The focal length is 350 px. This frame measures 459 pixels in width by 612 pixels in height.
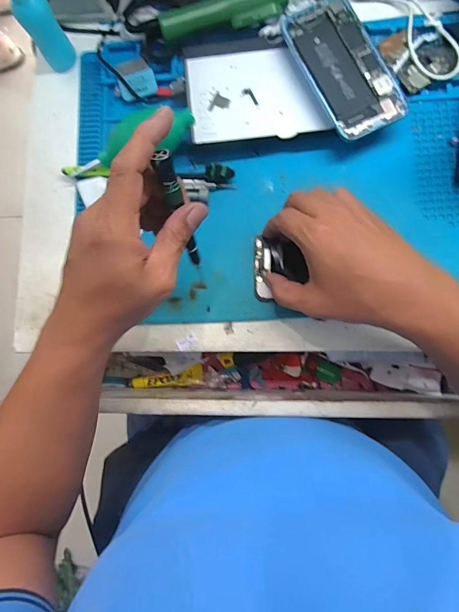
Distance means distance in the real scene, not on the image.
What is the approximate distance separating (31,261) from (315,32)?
387mm

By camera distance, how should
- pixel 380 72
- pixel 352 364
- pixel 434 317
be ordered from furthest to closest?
pixel 352 364, pixel 380 72, pixel 434 317

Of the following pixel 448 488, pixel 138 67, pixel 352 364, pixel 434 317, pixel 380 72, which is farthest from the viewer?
pixel 448 488

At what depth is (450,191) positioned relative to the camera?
0.36 m

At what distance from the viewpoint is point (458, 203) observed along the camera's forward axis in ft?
1.19

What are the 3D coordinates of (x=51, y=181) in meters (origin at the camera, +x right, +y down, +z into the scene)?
(-0.198, -0.139, 0.386)

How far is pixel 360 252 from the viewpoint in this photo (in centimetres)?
26.5

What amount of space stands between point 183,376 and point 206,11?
1.325ft

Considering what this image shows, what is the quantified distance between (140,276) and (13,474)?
0.635 ft

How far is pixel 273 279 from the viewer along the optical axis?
337 mm

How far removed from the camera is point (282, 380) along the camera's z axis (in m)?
0.46

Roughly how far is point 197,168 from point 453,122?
0.28 m

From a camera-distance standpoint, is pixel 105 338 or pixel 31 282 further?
pixel 31 282

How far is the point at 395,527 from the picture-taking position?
0.24m

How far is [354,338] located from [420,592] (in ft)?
0.66

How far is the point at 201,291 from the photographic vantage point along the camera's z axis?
0.37m

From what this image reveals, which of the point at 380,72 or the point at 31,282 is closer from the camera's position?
the point at 380,72

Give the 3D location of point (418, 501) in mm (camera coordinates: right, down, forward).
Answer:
(145, 149, 280)

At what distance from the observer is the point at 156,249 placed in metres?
0.26

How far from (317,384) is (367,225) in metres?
0.24

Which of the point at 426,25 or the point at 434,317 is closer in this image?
the point at 434,317

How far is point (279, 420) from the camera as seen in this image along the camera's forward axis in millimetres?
369

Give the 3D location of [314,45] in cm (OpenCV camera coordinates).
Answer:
(8.7, -26.6, 35.1)
